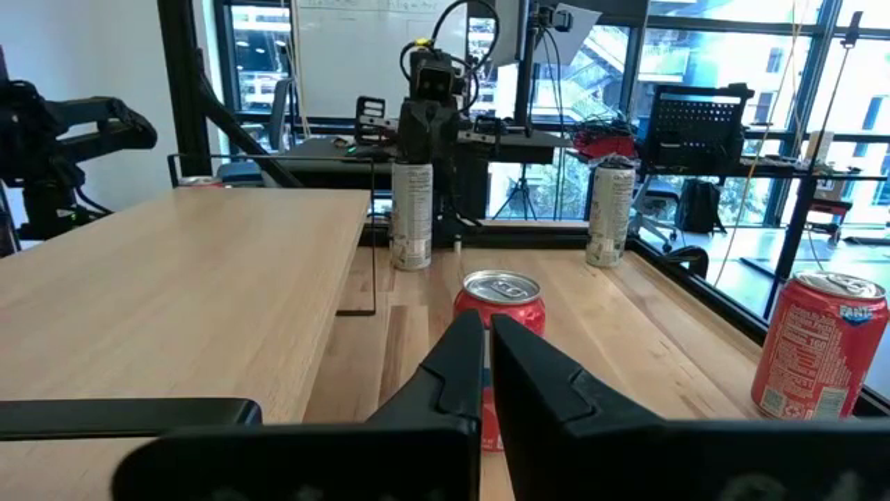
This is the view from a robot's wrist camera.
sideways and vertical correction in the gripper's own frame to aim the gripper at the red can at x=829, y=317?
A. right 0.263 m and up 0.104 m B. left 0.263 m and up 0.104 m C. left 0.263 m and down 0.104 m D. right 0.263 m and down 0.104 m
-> D
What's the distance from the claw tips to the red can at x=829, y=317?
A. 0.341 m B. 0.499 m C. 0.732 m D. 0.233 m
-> A
